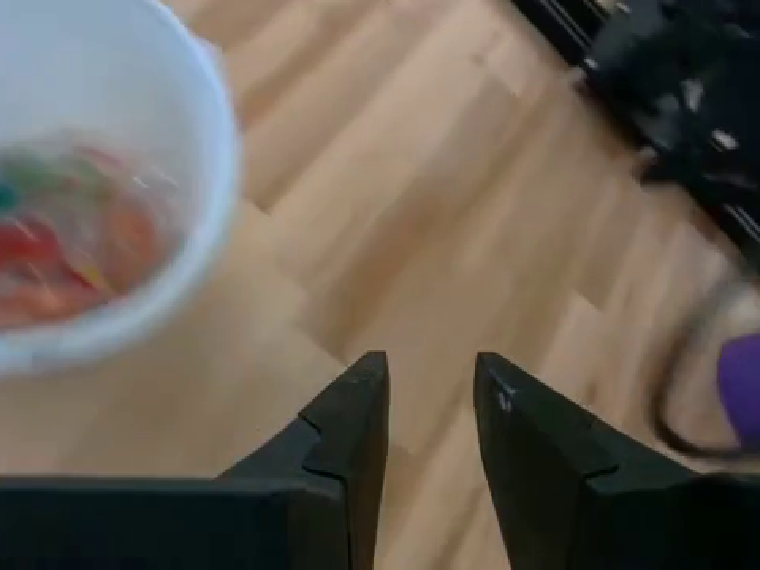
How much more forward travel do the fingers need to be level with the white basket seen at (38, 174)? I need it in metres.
About 0.130 m.
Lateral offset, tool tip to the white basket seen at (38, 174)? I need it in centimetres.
16.5 cm to the left.
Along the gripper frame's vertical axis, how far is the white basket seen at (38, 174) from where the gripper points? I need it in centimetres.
2.6 cm up.
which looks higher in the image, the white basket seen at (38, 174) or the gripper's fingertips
The white basket seen at (38, 174).
